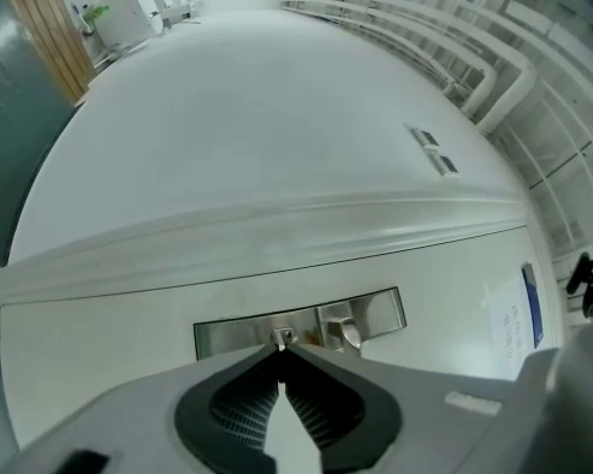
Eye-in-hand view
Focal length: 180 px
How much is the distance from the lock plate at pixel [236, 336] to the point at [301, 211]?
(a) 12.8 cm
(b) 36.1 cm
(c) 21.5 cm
c
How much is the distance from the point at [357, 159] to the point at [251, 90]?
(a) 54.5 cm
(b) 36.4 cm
b
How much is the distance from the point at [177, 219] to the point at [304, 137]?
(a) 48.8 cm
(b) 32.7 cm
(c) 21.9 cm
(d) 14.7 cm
b
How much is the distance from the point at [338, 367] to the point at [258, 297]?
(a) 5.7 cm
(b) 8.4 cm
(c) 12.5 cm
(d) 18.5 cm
d
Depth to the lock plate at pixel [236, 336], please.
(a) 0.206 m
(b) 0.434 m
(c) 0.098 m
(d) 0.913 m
a
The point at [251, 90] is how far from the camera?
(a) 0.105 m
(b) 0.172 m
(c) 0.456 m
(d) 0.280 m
c
